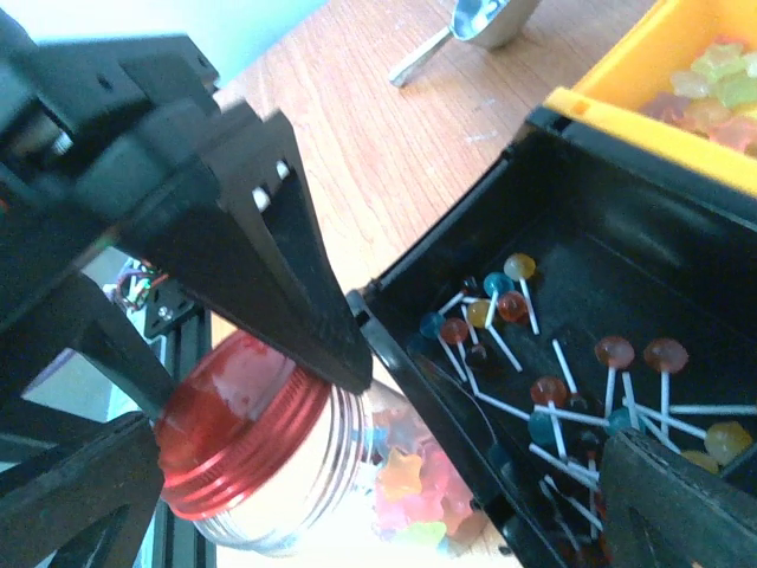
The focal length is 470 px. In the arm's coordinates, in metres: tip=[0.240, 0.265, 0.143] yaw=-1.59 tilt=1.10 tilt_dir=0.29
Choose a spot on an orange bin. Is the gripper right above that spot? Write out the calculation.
Orange bin: at (662, 47)
Going straight down, the gripper lands at: (484, 487)
Error right in the picture ≈ 0.101 m
Error up in the picture ≈ 0.201 m
Picture right, in the arm's axes = (cos(yaw), sin(yaw)) = (cos(-1.59), sin(-1.59)) = (-0.019, -1.000)
Picture up, in the arm's axes = (-sin(yaw), cos(yaw)) = (1.000, -0.019)
Move = error right × picture right + error up × picture up = 0.101 × (-0.019, -1.000) + 0.201 × (1.000, -0.019) = (0.199, -0.105) m
Target = tip + move = (0.240, 0.265) + (0.199, -0.105) = (0.439, 0.160) m
Length of the move = √(0.199² + (-0.105)²) = 0.225 m
Lined up (within 0.02 m)? 0.225 ≥ 0.02, so no
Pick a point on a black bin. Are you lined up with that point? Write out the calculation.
Black bin: at (497, 201)
Going straight down, the gripper lands at: (484, 487)
Error right in the picture ≈ 0.007 m
Error up in the picture ≈ 0.143 m
Picture right, in the arm's axes = (cos(yaw), sin(yaw)) = (cos(-1.59), sin(-1.59)) = (-0.019, -1.000)
Picture up, in the arm's axes = (-sin(yaw), cos(yaw)) = (1.000, -0.019)
Move = error right × picture right + error up × picture up = 0.007 × (-0.019, -1.000) + 0.143 × (1.000, -0.019) = (0.143, -0.010) m
Target = tip + move = (0.240, 0.265) + (0.143, -0.010) = (0.383, 0.255) m
Length of the move = √(0.143² + (-0.010)²) = 0.143 m
Lined up (within 0.02 m)? 0.143 ≥ 0.02, so no
